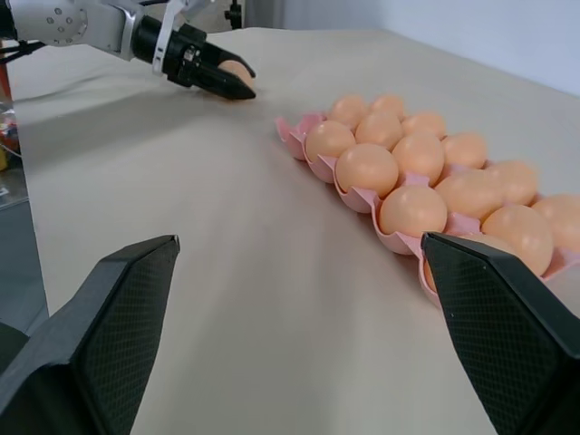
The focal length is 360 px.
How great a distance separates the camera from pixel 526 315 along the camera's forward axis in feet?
0.20

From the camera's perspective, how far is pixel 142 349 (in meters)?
0.07

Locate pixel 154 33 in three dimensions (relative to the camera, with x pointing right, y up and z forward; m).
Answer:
(-0.137, 0.194, 0.369)

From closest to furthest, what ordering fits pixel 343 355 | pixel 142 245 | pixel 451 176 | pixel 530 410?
pixel 530 410
pixel 142 245
pixel 343 355
pixel 451 176

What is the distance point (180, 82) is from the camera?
1.292ft

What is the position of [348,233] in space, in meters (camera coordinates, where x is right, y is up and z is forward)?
(0.047, -0.012, 0.268)

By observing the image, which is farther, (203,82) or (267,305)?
(203,82)

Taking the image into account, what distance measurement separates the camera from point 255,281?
8.75 inches

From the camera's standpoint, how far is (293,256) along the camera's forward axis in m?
0.24

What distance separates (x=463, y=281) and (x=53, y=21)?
1.328 ft

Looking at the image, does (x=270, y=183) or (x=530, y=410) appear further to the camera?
(x=270, y=183)

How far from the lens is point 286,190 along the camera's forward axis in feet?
1.00

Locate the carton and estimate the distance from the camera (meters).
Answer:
(300, 136), 0.307 meters

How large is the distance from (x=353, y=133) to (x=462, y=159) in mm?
92

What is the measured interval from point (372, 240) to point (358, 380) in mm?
112

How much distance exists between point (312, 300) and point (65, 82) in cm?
41.9

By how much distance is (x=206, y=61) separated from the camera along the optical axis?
1.305 feet

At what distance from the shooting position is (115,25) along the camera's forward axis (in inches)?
14.15
